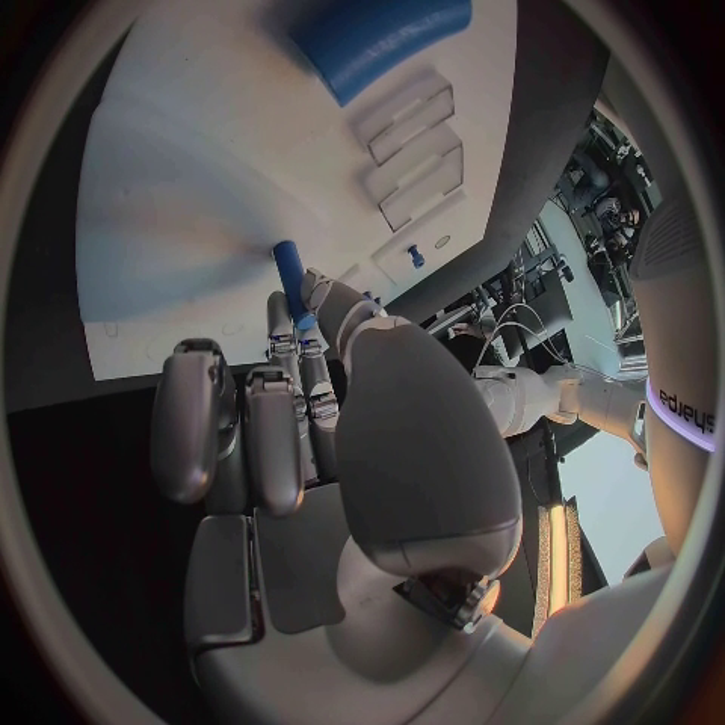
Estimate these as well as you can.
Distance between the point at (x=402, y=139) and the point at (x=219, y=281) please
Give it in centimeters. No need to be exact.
14
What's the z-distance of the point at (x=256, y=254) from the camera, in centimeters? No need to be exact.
12
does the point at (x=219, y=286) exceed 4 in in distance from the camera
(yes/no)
yes
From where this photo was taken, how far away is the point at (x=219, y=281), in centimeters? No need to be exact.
12
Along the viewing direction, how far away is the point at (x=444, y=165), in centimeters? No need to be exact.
10
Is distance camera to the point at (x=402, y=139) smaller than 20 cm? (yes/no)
yes
